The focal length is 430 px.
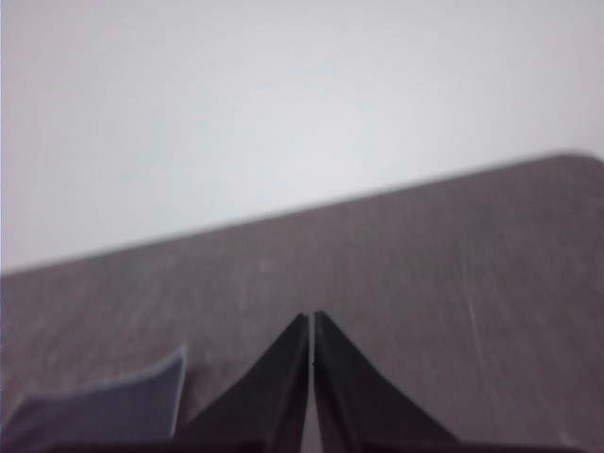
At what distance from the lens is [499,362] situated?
382mm

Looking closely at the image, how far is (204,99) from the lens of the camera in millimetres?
705

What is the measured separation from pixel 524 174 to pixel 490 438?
50.3cm

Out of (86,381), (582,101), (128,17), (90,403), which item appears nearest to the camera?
(90,403)

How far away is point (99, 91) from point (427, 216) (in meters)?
0.563

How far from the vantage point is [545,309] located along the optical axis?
1.402 ft

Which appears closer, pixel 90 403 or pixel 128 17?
pixel 90 403

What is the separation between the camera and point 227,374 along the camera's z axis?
0.452m

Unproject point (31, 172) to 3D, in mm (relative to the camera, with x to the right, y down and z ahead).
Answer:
(-499, -95, 768)

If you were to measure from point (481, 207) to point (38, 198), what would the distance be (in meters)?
0.771

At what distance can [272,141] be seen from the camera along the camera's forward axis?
2.425 ft

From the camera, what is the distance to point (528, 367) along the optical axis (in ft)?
1.218

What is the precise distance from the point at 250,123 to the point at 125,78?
20.7 centimetres

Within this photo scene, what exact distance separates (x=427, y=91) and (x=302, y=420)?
67.5 cm

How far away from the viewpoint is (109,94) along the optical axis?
702 millimetres

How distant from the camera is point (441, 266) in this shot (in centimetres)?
53.1

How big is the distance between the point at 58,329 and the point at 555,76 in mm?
846

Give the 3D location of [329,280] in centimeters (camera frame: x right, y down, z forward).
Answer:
(2.6, 7.3, 56.2)

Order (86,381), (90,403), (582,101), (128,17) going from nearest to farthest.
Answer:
(90,403)
(86,381)
(128,17)
(582,101)

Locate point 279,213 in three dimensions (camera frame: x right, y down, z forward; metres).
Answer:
(-0.057, -0.022, 0.804)

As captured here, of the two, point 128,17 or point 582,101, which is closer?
point 128,17

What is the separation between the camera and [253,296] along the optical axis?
0.573 metres
